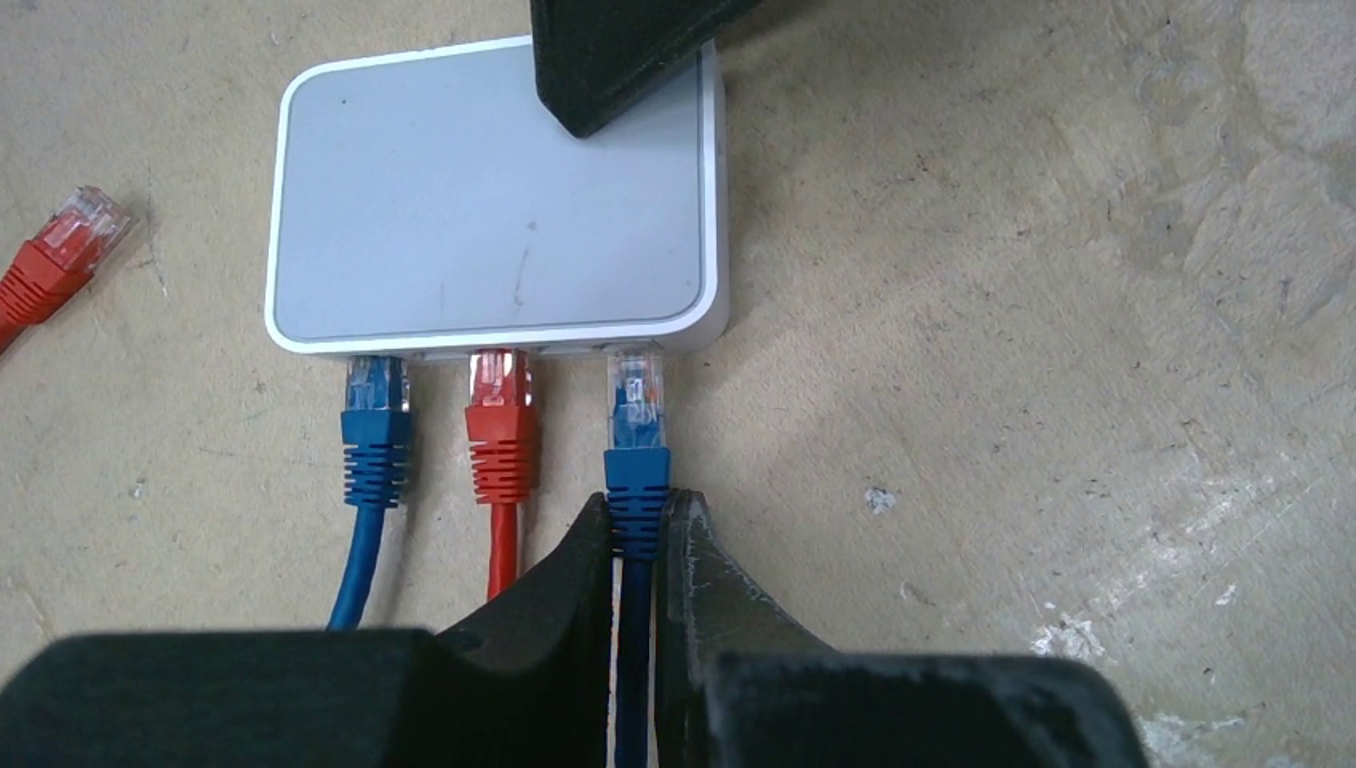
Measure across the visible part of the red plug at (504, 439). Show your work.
True size ≈ 4.4 cm
Endpoints: (493, 351), (518, 548)
Size in pixels = √((518 - 493)² + (548 - 351)²) = 199 px
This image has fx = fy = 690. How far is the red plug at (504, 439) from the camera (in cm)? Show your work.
Distance = focal length · true size / size in pixels = 690 · 4.4 / 199 = 15.3 cm
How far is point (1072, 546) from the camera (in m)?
0.138
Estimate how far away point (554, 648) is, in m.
0.071
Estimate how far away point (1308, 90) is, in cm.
14.1
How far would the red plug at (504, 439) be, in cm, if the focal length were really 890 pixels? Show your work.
Distance = focal length · true size / size in pixels = 890 · 4.4 / 199 = 19.7 cm
